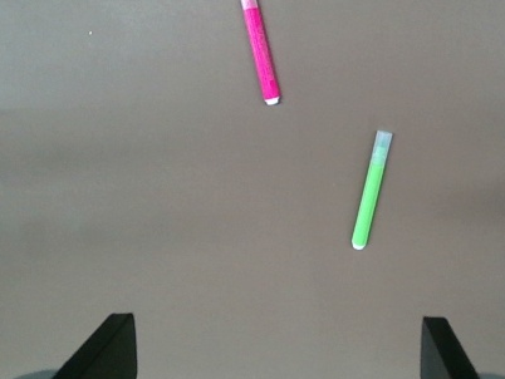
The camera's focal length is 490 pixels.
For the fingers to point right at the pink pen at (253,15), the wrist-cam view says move up.
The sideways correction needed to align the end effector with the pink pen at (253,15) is 4.8 cm to the left.
